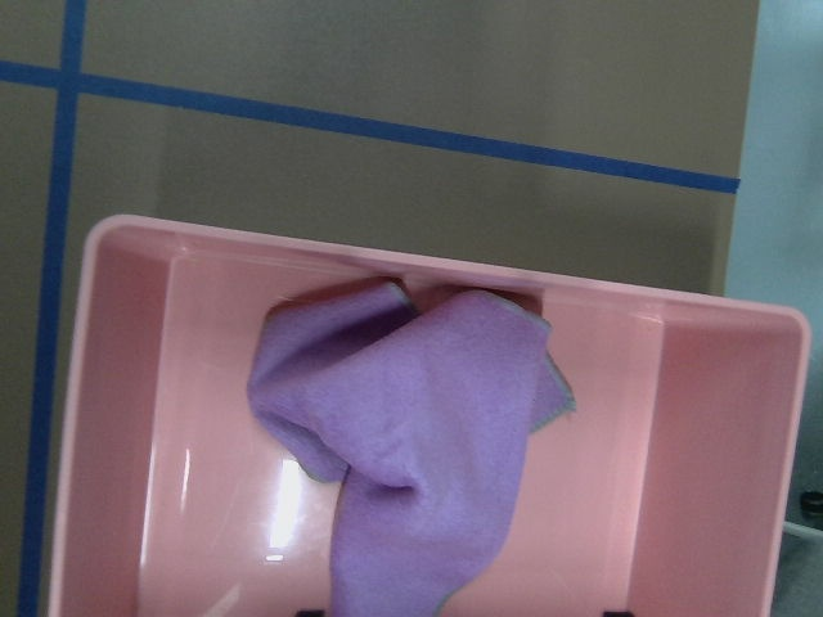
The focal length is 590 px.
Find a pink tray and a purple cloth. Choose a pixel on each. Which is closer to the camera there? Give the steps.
Pink tray: pixel (650, 514), depth ≈ 37.0 cm
Purple cloth: pixel (413, 408), depth ≈ 29.3 cm
Compare the depths: 29.3 < 37.0
Answer: purple cloth
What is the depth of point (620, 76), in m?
0.361
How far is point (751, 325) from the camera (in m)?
0.304
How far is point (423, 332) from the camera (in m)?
0.311
